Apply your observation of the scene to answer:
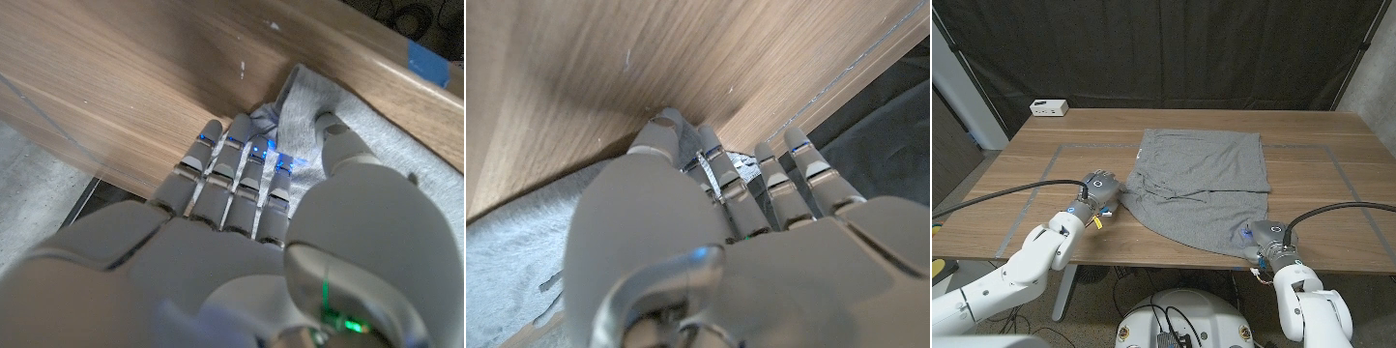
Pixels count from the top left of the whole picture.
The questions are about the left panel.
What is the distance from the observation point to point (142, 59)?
0.560 ft

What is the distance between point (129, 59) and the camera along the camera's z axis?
6.98 inches

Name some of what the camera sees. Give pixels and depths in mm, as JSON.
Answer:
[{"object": "cloth", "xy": [414, 165], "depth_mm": 126}]

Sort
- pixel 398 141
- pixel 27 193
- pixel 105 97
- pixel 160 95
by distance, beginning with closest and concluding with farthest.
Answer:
pixel 398 141 < pixel 160 95 < pixel 105 97 < pixel 27 193

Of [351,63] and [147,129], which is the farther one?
[147,129]

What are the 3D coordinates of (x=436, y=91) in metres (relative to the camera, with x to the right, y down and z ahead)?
(0.102, -0.038, 0.097)

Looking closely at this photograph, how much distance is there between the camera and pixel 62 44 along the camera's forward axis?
0.197 metres

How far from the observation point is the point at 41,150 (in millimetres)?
674

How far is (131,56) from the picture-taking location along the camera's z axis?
0.173 meters

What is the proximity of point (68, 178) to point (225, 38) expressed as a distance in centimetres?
86.8

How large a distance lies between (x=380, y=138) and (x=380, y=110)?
0.050 feet

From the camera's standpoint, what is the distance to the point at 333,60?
0.352 feet

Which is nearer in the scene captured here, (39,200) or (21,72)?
(21,72)

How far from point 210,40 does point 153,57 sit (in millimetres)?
55

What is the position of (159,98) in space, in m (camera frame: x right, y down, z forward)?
(-0.064, -0.063, 0.206)

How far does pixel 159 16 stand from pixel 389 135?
0.150 meters

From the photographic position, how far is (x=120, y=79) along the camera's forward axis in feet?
0.678

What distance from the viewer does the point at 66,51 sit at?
20.5cm
